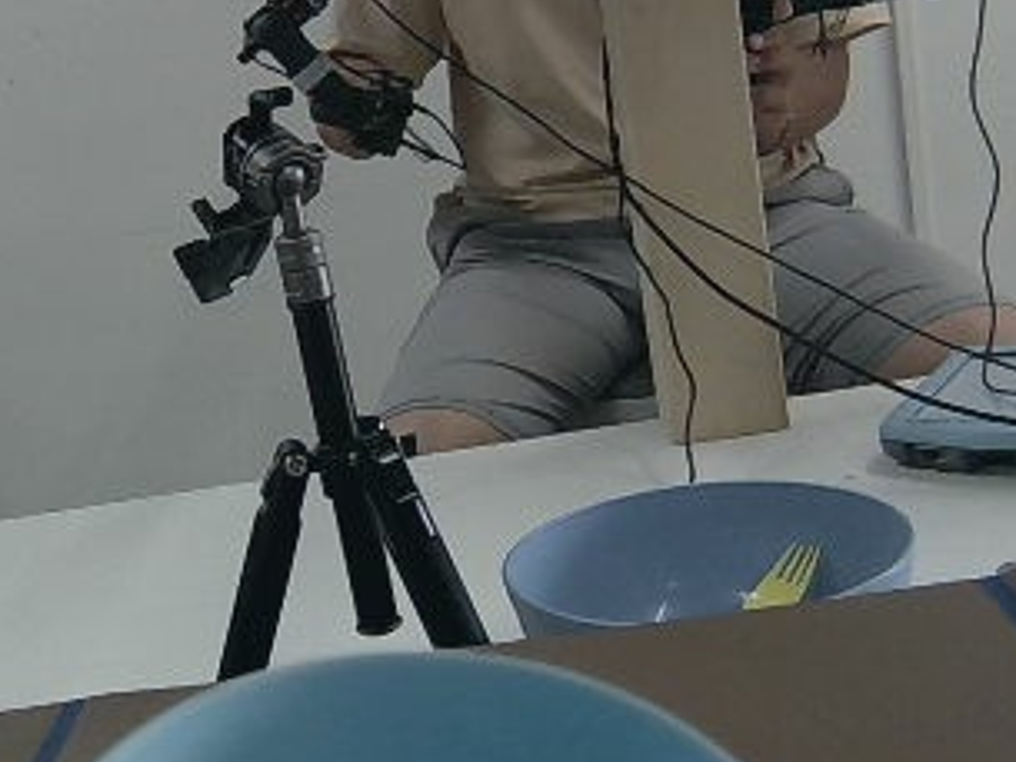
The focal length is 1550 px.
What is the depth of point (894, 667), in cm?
58.9
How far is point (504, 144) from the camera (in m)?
1.678
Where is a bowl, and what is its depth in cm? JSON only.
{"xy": [651, 557], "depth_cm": 84.0}
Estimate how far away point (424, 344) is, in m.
1.510
